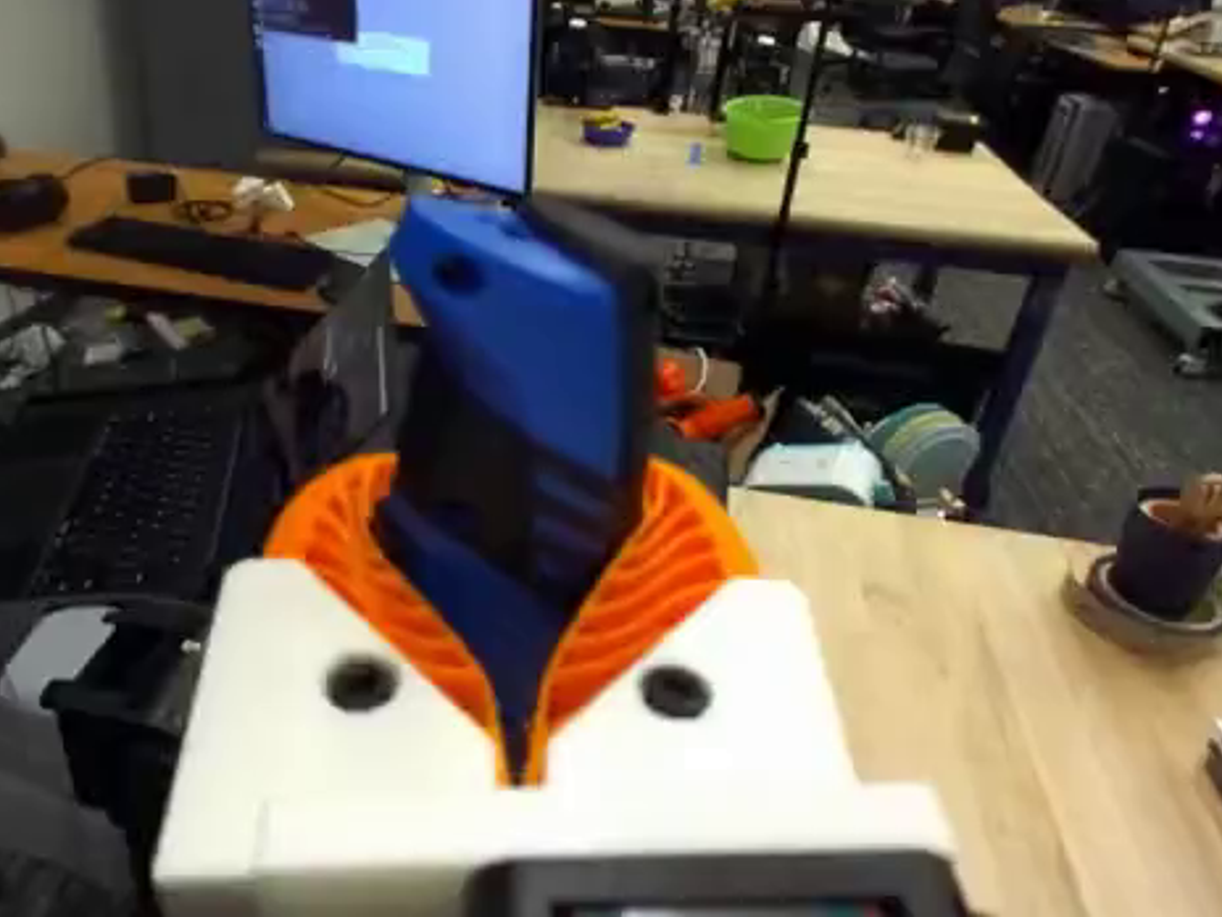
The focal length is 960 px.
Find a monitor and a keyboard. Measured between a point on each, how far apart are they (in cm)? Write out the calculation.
Monitor: at (396, 46), depth ≈ 166.4 cm
Keyboard: at (291, 267), depth ≈ 176.0 cm
Difference across the image ≈ 41.9 cm
Depth difference = 176.0 - 166.4 = 9.6 cm
Straight-line distance = √(difference across the image² + depth difference²) = √(41.9² + 9.6²) = 43.0 cm
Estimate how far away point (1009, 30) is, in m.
6.052
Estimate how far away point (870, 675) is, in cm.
73.0
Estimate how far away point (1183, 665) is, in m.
0.765
